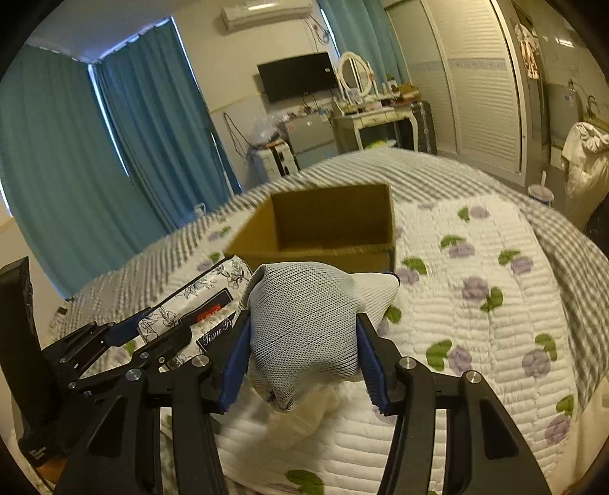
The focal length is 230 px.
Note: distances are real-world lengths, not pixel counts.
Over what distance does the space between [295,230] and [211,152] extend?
2.012 metres

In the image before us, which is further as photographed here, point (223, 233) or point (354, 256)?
point (223, 233)

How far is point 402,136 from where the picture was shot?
2.206 metres

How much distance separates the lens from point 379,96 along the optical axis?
193.2 centimetres

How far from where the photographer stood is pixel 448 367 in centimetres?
20.5

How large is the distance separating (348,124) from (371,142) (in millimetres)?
375

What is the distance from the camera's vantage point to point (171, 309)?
157mm

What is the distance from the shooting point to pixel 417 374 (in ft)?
0.209

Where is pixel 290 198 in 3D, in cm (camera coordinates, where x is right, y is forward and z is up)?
(-2.4, 42.5, 10.5)

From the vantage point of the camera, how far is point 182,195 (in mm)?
2064

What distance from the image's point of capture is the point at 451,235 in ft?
1.180

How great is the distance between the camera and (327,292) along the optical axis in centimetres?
10.8

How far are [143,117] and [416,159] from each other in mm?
2321

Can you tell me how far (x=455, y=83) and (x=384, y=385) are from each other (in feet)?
8.813

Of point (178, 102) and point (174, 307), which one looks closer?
point (174, 307)

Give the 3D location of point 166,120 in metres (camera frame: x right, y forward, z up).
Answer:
(-1.294, 1.658, 1.270)

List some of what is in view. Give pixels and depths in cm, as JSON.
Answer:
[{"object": "tissue pack", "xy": [202, 305], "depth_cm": 17.2}, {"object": "box", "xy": [324, 225], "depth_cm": 44.2}]

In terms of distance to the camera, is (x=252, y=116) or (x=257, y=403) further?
(x=252, y=116)
